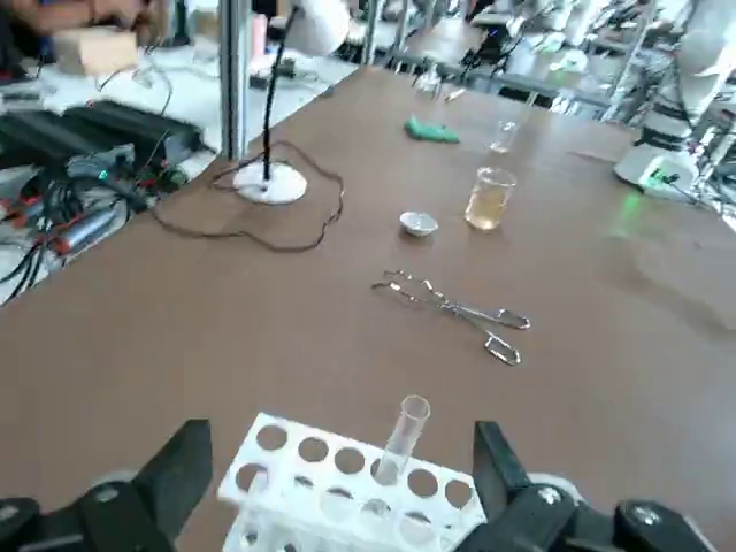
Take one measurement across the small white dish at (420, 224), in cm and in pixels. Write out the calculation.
True span ≈ 6.7 cm
Edge pixels: (401, 224), (437, 224)
Apparent span = 437 - 401 = 36 px
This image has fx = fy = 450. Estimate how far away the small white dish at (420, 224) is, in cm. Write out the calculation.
Distance from the camera = focal length × true span / apparent span = 450 × 6.7 / 36 = 83.8 cm
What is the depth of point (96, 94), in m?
1.124
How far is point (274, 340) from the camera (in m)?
0.545
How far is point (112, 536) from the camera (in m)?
0.077
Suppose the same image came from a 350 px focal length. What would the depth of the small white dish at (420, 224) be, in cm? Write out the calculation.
Distance from the camera = focal length × true span / apparent span = 350 × 6.7 / 36 = 65.1 cm
